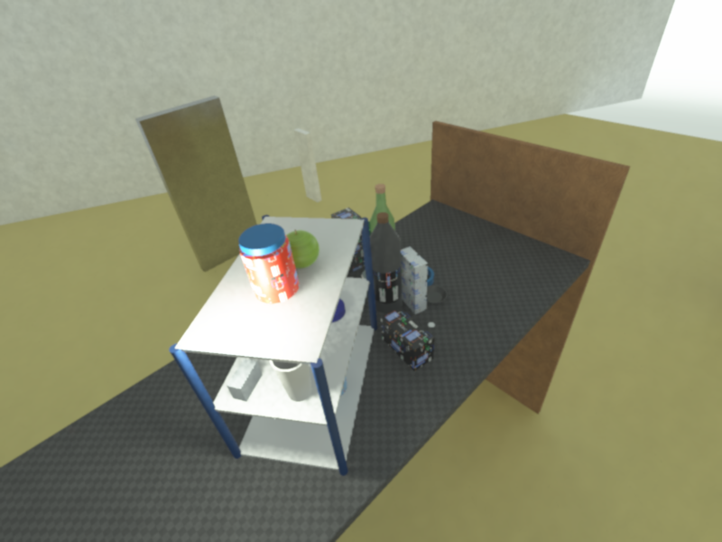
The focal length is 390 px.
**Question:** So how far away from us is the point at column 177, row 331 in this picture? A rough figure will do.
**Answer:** Approx. 2.46 m

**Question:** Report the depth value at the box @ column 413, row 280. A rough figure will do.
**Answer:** Approx. 1.08 m

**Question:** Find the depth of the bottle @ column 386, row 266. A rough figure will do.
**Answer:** Approx. 1.06 m

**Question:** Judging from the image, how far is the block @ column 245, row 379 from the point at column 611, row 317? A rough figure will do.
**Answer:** Approx. 2.23 m

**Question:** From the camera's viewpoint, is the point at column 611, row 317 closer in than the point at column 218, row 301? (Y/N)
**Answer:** N

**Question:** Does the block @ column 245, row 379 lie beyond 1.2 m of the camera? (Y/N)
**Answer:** N

